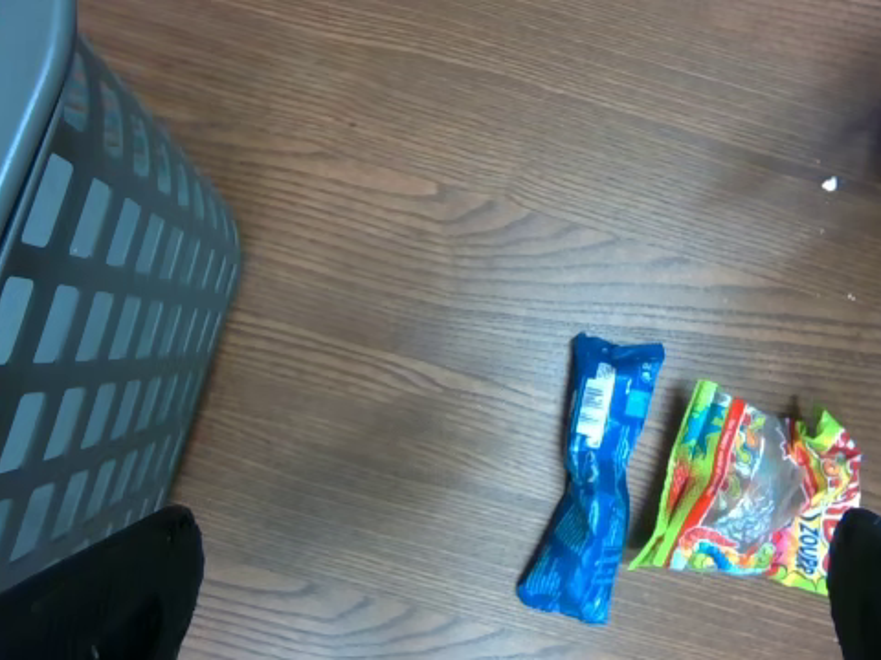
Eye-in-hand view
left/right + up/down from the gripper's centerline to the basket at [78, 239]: left 14.5 cm, up 1.2 cm
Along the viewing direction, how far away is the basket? roughly 20.0 cm
